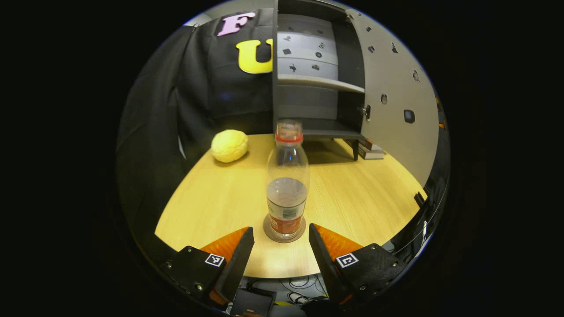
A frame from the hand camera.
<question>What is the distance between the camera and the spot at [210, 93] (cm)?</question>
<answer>74 cm</answer>
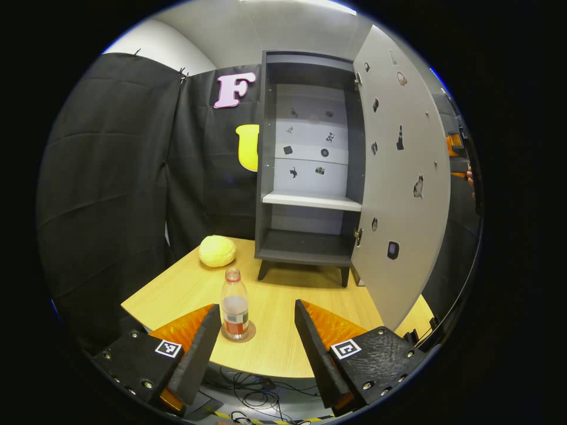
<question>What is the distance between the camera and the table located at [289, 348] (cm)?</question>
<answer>36 cm</answer>
